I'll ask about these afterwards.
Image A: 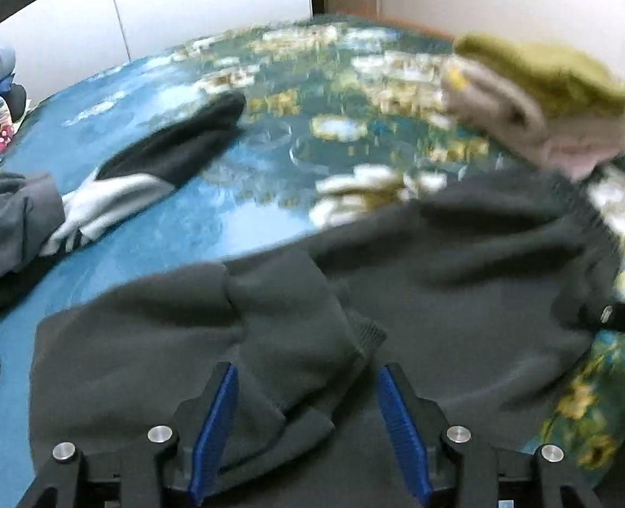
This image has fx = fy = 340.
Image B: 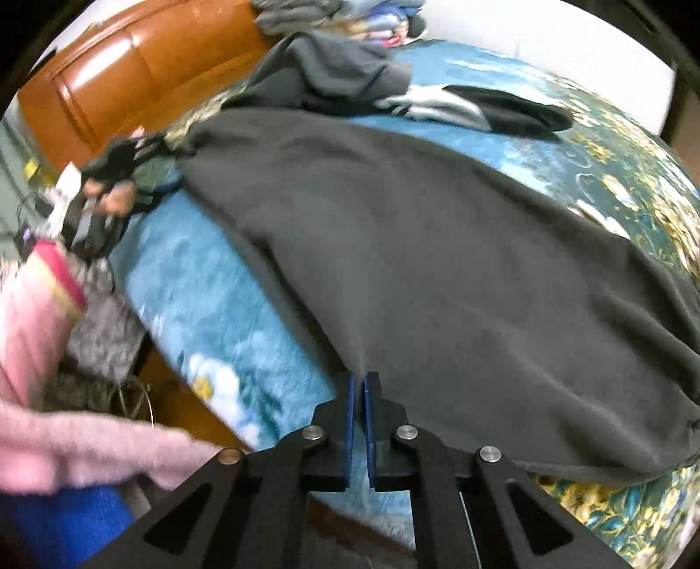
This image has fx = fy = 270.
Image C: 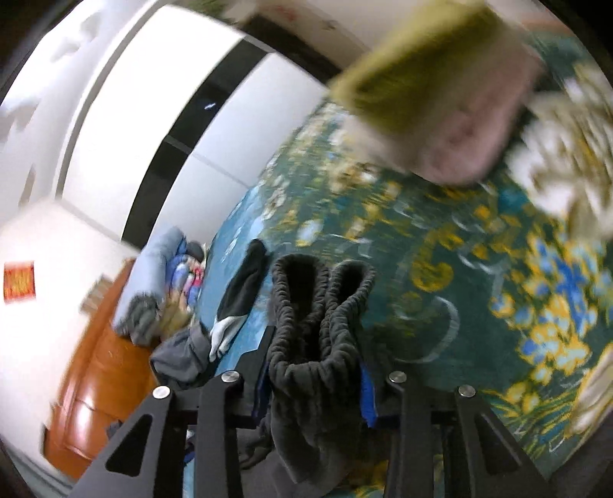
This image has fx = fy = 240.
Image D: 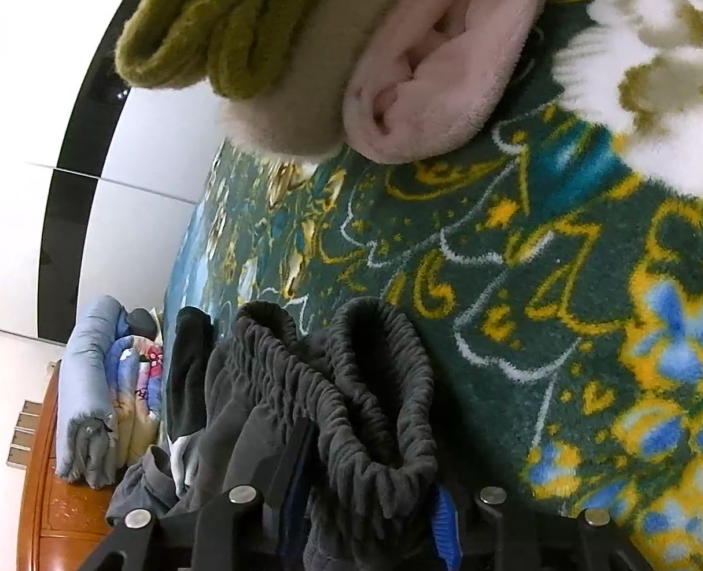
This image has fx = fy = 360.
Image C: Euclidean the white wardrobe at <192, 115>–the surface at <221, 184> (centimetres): 63.8
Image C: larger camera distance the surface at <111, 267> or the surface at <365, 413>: surface at <111, 267>
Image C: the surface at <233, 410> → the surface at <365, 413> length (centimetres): 4.3
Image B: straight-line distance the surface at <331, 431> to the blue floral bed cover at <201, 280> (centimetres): 21.5
